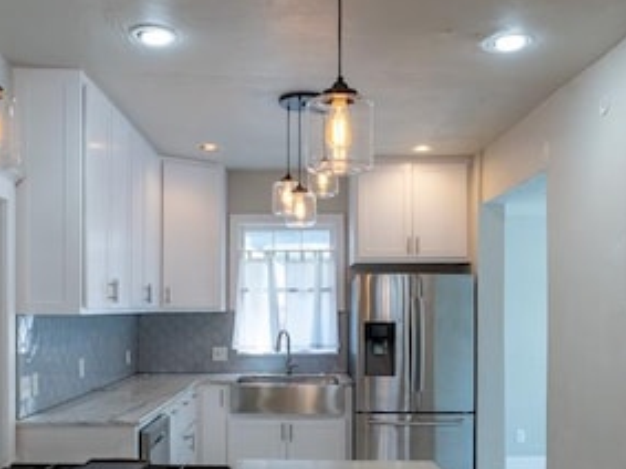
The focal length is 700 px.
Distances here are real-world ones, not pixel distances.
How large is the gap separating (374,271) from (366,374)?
0.86 meters

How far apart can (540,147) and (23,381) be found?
2.82 metres

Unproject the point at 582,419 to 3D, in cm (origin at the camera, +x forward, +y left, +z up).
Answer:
(310, -122, -84)

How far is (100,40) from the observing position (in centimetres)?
279

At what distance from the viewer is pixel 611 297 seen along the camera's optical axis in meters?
2.89

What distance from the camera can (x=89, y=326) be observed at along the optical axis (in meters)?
4.10

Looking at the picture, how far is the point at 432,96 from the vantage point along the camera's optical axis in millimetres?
3595

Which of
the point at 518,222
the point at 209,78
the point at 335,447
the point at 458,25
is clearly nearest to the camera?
the point at 458,25

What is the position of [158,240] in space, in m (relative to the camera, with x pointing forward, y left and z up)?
(4.60, 1.02, -0.05)

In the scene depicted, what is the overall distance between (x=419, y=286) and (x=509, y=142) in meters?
1.08

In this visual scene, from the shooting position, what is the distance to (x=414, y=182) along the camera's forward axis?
501cm

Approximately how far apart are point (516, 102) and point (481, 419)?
2.13 m

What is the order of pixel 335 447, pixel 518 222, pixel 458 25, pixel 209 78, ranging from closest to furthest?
pixel 458 25 → pixel 209 78 → pixel 335 447 → pixel 518 222

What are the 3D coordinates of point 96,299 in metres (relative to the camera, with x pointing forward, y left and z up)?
(3.25, 1.02, -0.31)

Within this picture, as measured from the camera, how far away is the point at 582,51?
3002mm

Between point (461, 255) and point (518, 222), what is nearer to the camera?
point (461, 255)

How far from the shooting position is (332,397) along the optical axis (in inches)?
181

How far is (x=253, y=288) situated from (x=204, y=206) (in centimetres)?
75

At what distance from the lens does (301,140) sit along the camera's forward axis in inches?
170

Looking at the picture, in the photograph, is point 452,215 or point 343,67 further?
point 452,215

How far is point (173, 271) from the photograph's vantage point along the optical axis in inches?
186

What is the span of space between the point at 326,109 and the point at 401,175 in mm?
3225
